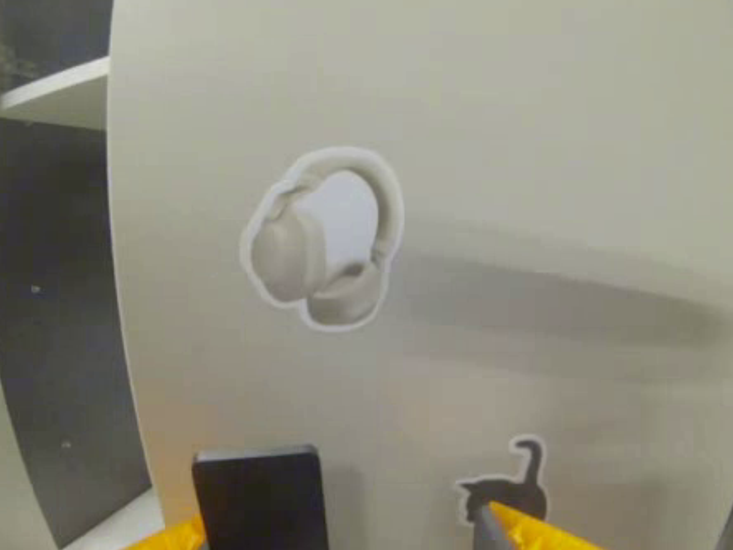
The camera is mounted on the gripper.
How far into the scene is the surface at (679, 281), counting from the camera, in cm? approximately 19 centimeters
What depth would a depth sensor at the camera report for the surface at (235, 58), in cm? approximately 18 centimeters
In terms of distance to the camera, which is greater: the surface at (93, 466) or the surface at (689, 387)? the surface at (93, 466)
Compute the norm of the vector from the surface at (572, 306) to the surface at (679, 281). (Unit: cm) approximately 5 centimeters
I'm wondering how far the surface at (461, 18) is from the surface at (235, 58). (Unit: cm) approximately 9 centimeters
